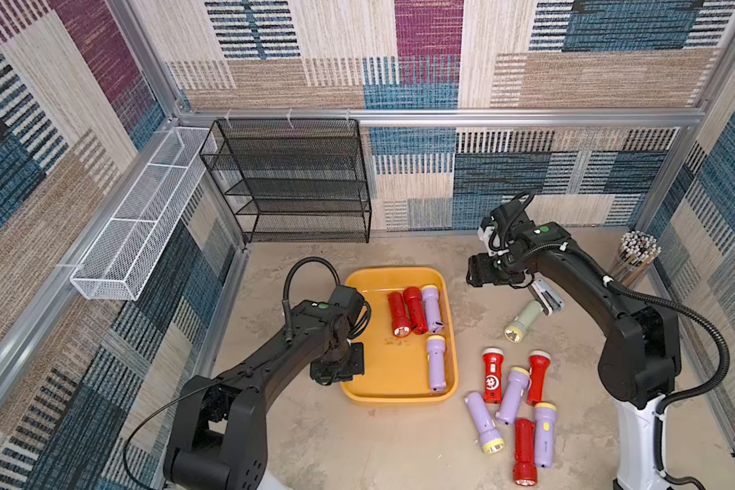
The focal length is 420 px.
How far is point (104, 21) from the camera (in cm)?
75.0
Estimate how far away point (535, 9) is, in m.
0.80
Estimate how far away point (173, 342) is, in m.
0.93
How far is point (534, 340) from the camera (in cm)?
98.9
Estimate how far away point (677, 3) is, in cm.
79.9
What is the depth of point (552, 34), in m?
0.84
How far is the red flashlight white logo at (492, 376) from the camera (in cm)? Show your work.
Edges: (492, 348), (492, 404)
Actual span ~ 12.1 cm
Span in the image = 404 - 348 = 56 px
Distance from the camera = focal length * actual span / span in the image = 420 * 12.1 / 56 = 90.8 cm
